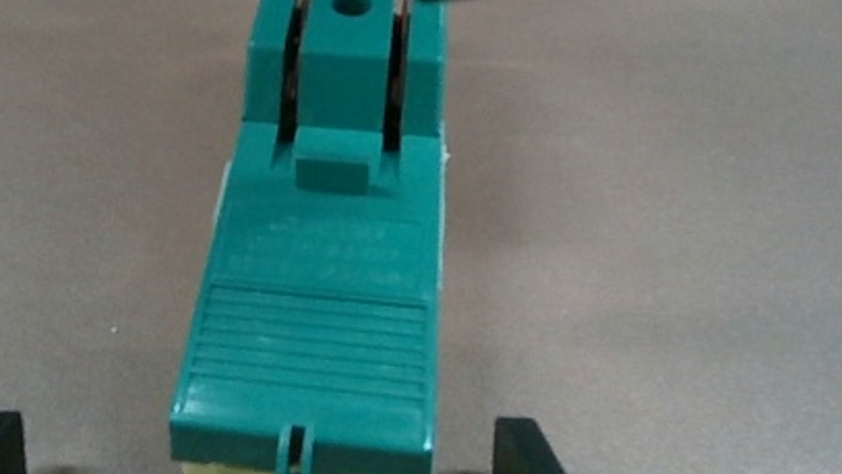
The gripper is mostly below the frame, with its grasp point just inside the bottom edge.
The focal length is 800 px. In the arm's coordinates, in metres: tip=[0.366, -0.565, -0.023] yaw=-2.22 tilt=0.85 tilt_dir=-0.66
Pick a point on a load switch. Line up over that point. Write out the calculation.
Load switch: at (315, 255)
Spot straight below the gripper: (258, 465)
Gap right in the picture ≈ 0.012 m
Gap up in the picture ≈ 0.023 m
Picture right, in the arm's axes = (cos(yaw), sin(yaw)) = (cos(-2.22), sin(-2.22)) = (-0.605, -0.797)
Picture up, in the arm's axes = (-sin(yaw), cos(yaw)) = (0.797, -0.605)
Move = gap right × picture right + gap up × picture up = 0.012 × (-0.605, -0.797) + 0.023 × (0.797, -0.605) = (0.011, -0.023) m
New position = tip + move = (0.366, -0.565) + (0.011, -0.023) = (0.377, -0.588) m
Distance to move = √(0.011² + (-0.023)²) = 0.025 m
Lined up already (within 0.02 m)? 0.025 ≥ 0.02, so no
